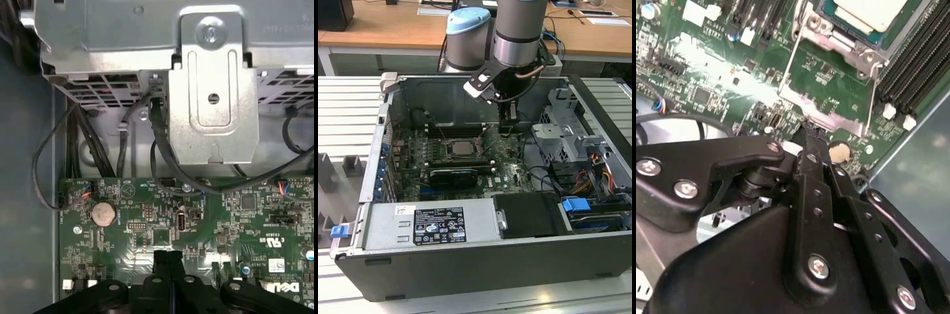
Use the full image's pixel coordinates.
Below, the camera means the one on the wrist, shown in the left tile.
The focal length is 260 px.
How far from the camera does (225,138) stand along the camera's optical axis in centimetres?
14.1

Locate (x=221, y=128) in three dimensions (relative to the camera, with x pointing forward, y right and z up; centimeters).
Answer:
(14.1, 3.5, 1.5)

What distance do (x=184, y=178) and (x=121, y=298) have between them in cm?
8.5

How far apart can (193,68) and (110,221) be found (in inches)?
5.46

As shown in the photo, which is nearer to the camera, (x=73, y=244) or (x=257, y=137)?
(x=257, y=137)

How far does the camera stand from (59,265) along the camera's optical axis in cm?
22.0

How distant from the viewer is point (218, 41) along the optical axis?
0.144 metres

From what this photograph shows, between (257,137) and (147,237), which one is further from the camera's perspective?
(147,237)

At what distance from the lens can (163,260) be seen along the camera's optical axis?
0.137 m

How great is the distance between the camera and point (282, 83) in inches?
6.83

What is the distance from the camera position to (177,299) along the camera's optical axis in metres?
0.109

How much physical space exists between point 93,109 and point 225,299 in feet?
0.608

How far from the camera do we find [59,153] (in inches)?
8.93

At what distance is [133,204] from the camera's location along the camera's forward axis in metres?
0.222

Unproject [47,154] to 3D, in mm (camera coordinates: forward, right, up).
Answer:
(206, -88, 2)

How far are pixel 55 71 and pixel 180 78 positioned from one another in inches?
2.79

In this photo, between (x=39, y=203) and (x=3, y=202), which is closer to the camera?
(x=3, y=202)
